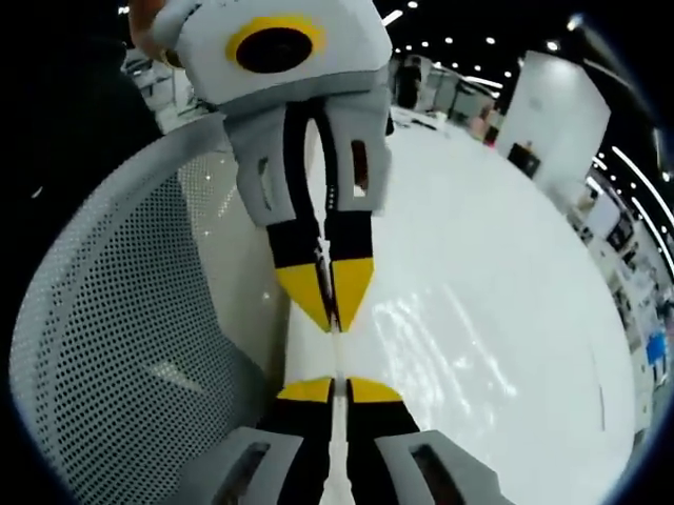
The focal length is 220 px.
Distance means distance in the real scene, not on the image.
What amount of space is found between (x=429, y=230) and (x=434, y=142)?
2.105 feet

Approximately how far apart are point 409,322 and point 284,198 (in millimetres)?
169

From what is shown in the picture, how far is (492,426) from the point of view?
14.1 centimetres

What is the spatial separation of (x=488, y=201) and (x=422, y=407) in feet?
1.676

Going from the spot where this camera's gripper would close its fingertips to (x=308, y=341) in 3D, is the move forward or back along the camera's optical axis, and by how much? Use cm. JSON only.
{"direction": "forward", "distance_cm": 5.7}

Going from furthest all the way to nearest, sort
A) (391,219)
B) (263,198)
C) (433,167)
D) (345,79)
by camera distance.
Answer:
1. (433,167)
2. (391,219)
3. (263,198)
4. (345,79)

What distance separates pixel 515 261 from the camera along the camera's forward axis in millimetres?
312

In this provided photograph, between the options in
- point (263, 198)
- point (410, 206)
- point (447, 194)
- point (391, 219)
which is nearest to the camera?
point (263, 198)

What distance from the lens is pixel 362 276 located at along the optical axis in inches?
4.79

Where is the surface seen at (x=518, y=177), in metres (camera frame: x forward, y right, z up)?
(0.810, 0.956, 0.490)

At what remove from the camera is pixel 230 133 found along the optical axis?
3.41 inches

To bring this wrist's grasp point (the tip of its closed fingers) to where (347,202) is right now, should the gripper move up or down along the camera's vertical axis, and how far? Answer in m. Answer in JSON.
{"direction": "up", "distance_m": 0.089}

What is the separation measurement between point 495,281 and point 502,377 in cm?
14.7

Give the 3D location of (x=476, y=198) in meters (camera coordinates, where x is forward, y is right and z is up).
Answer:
(0.437, 0.331, 0.171)

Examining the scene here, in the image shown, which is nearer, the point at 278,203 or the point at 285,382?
the point at 278,203

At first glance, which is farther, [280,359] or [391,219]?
[391,219]

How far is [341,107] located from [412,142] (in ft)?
2.267

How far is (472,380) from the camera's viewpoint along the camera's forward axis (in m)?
0.175

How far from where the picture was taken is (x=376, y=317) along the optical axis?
0.210 metres

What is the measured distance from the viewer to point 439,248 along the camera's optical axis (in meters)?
0.289

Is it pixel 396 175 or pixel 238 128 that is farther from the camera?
pixel 396 175

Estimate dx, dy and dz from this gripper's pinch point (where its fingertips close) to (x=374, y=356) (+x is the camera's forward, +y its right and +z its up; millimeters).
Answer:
(57, 21, -21)

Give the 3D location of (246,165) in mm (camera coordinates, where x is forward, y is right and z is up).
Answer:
(96, -45, 52)

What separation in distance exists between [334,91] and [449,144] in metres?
0.951

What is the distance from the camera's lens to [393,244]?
27.9cm

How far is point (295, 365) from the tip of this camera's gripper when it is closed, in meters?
0.066

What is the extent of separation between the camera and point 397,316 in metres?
0.214
